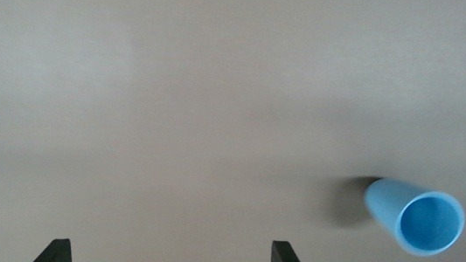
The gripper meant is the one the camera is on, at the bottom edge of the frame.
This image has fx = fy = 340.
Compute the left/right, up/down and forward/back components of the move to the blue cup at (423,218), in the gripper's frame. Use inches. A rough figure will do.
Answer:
right: 13 inches / down: 3 inches / forward: 11 inches
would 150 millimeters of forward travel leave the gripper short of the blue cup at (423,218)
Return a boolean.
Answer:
true
